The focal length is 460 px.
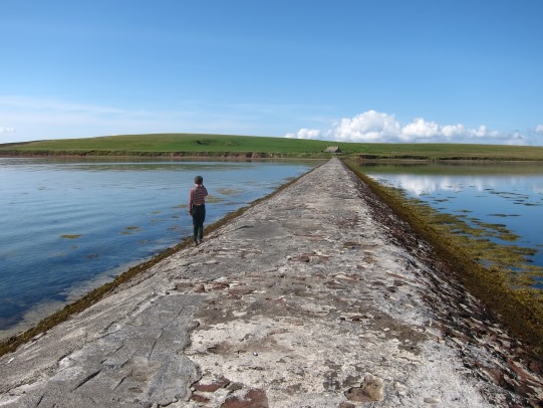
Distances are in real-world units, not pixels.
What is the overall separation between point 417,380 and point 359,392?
64 cm

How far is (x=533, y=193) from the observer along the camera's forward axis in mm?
37953

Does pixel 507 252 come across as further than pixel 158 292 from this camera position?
Yes

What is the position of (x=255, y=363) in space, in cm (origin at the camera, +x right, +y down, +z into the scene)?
(-17, 165, 481)

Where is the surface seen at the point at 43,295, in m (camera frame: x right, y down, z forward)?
(-5.40, 2.18, 10.82)

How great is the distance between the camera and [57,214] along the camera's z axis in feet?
76.9

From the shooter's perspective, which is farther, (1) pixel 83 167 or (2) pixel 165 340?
(1) pixel 83 167

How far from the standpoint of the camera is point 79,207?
2603cm

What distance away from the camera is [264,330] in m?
5.68

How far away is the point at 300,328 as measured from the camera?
18.9 ft

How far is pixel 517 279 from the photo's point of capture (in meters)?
12.1

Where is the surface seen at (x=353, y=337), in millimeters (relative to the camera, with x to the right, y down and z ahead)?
(971, 1573, 5500)

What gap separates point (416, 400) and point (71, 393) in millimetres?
3129

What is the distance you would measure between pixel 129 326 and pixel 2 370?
59.9 inches

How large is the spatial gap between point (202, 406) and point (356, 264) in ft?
17.7

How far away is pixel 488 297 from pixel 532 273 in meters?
4.10

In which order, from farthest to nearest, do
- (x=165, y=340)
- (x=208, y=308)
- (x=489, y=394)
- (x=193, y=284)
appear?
1. (x=193, y=284)
2. (x=208, y=308)
3. (x=165, y=340)
4. (x=489, y=394)

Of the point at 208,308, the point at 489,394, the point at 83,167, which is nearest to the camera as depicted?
the point at 489,394

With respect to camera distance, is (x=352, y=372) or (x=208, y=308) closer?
(x=352, y=372)

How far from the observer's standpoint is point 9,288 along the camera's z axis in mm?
11293

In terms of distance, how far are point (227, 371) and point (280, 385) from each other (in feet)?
1.94

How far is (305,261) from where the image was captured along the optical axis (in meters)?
9.11

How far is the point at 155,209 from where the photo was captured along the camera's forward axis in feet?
85.7
